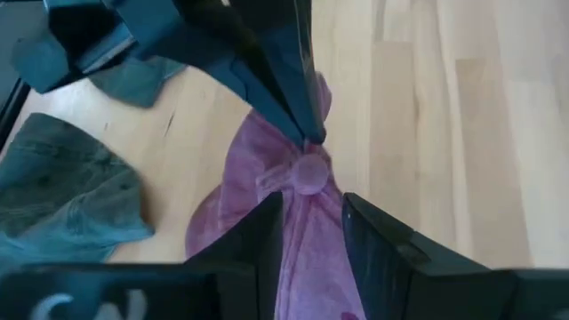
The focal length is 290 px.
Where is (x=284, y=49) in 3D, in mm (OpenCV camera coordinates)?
(0, -41, 106)

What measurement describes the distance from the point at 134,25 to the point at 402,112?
0.286 metres

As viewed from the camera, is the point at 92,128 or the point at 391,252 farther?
the point at 92,128

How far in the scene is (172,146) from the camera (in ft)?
1.133

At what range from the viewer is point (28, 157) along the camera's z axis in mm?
306

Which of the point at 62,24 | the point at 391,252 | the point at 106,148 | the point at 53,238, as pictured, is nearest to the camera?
the point at 391,252

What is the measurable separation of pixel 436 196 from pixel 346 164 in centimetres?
9.4

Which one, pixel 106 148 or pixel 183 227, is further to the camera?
pixel 106 148

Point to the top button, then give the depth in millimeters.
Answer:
(309, 173), 128 millimeters

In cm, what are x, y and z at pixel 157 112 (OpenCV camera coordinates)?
(-16.1, -6.0, 36.3)

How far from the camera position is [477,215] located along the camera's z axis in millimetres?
276

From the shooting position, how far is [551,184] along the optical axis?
0.275 meters

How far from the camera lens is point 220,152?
1.095 ft

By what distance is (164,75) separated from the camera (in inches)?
14.56

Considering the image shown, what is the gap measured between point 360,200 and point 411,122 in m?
0.255

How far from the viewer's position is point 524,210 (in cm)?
27.2

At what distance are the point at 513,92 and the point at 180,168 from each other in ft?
1.239

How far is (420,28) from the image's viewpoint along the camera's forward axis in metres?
0.349
